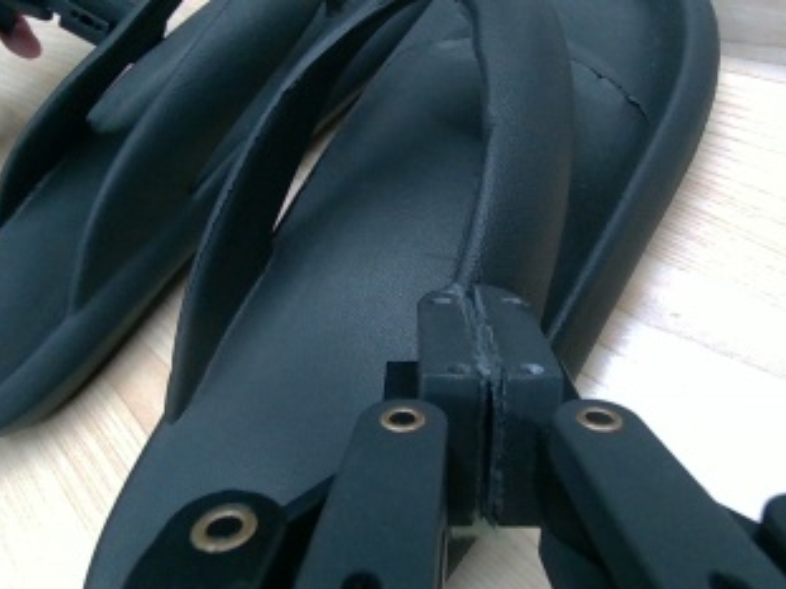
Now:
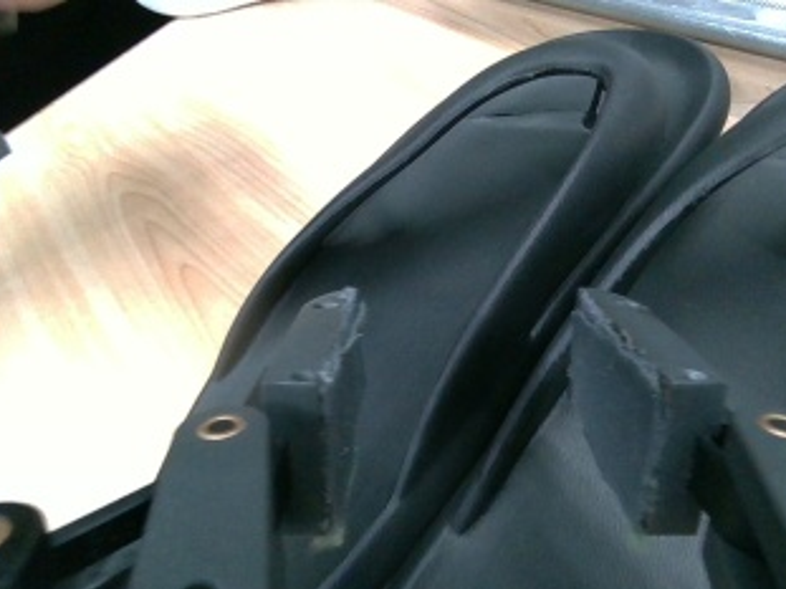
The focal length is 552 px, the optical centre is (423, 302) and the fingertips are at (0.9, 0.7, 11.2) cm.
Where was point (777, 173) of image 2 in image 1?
[446, 53]
